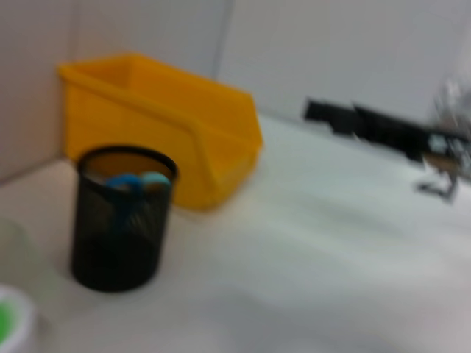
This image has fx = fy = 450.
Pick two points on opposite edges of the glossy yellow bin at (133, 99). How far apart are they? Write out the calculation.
Actual size ≈ 23.7 cm
Edge pixels: (66, 97), (255, 164)
Apparent size = √((255 − 66)² + (164 − 97)²) = 201 px
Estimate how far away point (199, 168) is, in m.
0.464
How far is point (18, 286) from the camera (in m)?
0.362
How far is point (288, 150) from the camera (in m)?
0.701
